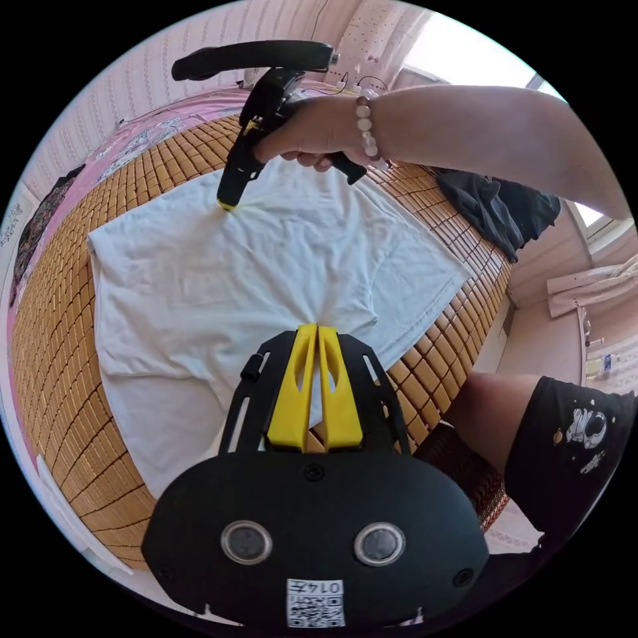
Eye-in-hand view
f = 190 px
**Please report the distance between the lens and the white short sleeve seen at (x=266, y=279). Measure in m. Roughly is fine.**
0.21 meters, roughly.

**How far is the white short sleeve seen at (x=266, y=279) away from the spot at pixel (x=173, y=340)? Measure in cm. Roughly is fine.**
Straight line: 13 centimeters.

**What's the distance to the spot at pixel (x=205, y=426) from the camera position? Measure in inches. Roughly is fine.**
That's 6 inches.

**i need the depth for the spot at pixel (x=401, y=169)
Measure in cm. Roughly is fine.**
It's 36 centimeters away.

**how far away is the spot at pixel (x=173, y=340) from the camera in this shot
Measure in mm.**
Its depth is about 171 millimeters.

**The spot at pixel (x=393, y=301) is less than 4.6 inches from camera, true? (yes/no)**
no

